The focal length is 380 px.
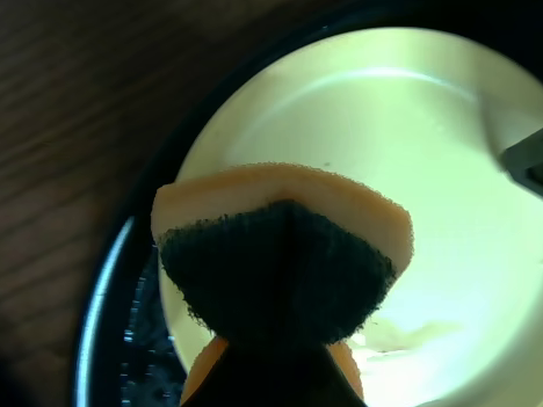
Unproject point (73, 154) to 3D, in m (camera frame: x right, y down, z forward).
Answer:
(-0.085, -0.021, 0.162)

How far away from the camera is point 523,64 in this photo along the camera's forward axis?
0.166 m

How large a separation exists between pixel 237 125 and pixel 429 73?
8.5cm

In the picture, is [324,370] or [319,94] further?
[319,94]

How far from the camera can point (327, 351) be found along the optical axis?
7.0cm

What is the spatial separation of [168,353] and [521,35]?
0.211 metres

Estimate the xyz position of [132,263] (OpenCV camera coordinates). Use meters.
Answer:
(-0.056, 0.024, 0.153)

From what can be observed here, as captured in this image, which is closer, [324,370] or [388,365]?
[324,370]

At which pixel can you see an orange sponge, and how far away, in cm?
(281,254), 6.6 cm

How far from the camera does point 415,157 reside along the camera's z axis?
16.6 centimetres

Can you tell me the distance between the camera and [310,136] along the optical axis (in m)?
0.162

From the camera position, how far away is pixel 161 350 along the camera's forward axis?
166mm

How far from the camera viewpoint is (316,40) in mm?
152

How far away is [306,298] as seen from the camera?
0.220 feet

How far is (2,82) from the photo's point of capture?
0.158 m

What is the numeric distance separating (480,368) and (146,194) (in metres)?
0.172
